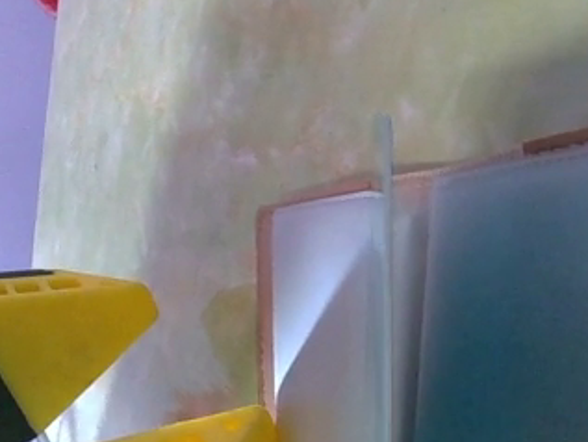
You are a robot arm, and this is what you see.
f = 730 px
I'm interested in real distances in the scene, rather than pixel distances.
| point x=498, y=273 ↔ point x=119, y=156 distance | 295 mm |
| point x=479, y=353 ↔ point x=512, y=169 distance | 29 mm |
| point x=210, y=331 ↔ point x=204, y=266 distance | 24 mm |
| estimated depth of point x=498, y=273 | 108 mm |
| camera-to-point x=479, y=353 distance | 110 mm |
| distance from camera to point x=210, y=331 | 244 mm |
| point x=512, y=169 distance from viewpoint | 108 mm |
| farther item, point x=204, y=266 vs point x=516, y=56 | point x=204, y=266 |
